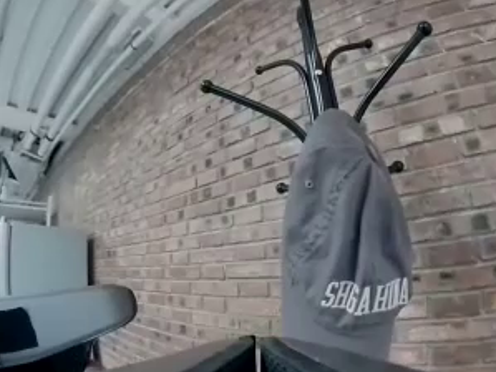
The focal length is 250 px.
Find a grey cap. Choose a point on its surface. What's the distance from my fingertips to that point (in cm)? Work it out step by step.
Where the fingertips would meet: at (239, 327), depth ≈ 10.7 cm
Grey cap: at (345, 239), depth ≈ 18.8 cm
Forward = object depth - fingertip depth = 18.8 - 10.7 = 8.1 cm
Right of the fingertips ≈ 7.8 cm
Down from the fingertips ≈ -2.9 cm
Total distance = √(forward² + right² + down²) = √(8.1² + 7.8² + (-2.9)²) = 11.6 cm
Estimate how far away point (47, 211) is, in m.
2.197
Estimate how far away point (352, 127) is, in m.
0.220
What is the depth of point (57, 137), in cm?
199.0
